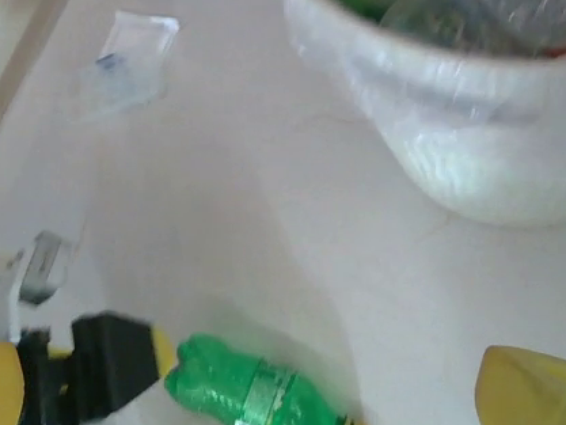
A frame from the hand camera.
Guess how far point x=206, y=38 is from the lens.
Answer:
0.589 m or so.
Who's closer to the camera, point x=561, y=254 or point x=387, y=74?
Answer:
That would be point x=387, y=74.
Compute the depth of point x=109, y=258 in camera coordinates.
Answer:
The depth is 0.556 m.
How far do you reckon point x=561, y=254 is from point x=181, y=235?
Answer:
Roughly 0.334 m.
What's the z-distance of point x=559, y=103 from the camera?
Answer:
About 0.174 m.
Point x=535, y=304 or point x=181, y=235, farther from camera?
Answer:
Point x=181, y=235.
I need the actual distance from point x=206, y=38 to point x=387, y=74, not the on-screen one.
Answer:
Just about 0.436 m.
